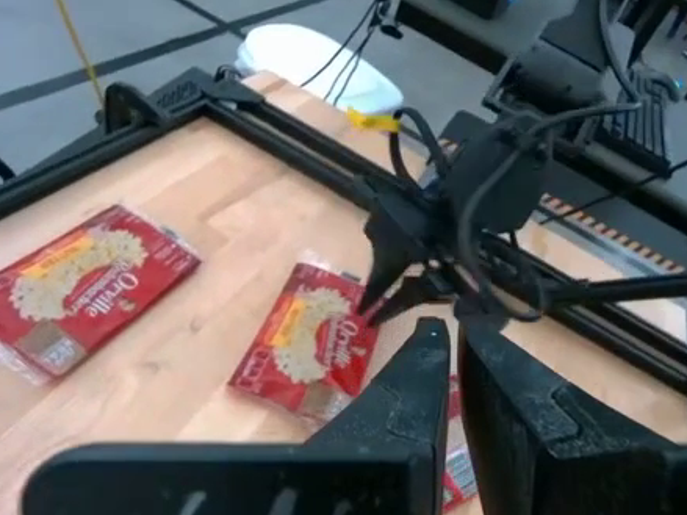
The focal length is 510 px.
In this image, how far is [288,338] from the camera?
0.471m

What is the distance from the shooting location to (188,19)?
256.9 cm

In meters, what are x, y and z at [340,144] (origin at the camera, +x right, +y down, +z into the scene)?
(-0.002, -0.153, 0.695)

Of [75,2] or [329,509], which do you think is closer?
[329,509]

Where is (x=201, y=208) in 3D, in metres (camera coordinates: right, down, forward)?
(-0.151, -0.052, 0.567)

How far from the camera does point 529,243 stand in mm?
685

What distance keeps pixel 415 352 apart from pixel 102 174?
1.807 feet

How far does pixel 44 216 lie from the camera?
0.505 metres

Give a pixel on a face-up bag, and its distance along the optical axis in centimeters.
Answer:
[77, 291], 44.6 centimeters

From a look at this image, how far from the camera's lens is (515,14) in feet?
3.020

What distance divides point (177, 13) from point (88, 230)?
8.091 ft

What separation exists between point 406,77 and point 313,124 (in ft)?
7.050

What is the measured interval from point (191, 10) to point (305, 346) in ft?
8.672

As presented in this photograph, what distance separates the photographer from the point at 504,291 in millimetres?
609

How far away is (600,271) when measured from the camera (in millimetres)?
684

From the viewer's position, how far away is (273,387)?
439 mm

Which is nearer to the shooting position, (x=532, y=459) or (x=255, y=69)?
(x=532, y=459)

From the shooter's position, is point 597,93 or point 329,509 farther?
point 597,93
